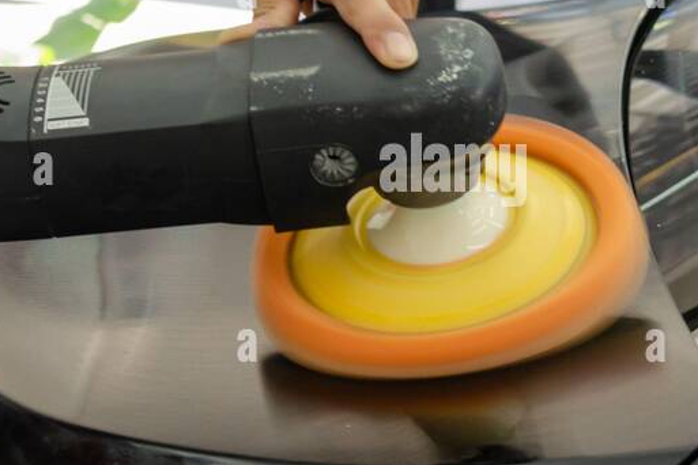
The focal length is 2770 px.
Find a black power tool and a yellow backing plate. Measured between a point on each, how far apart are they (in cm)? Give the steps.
Black power tool: pixel (162, 132), depth ≈ 130.5 cm
Yellow backing plate: pixel (455, 284), depth ≈ 136.5 cm
Offset across the image ≈ 15.6 cm
Depth offset = 136.5 − 130.5 = 6.0 cm
Total distance = √(offset across the image² + depth offset²) = √(15.6² + 6.0²) = 16.7 cm
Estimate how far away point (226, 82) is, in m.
1.310
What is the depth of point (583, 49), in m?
1.596
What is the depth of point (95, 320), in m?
1.385
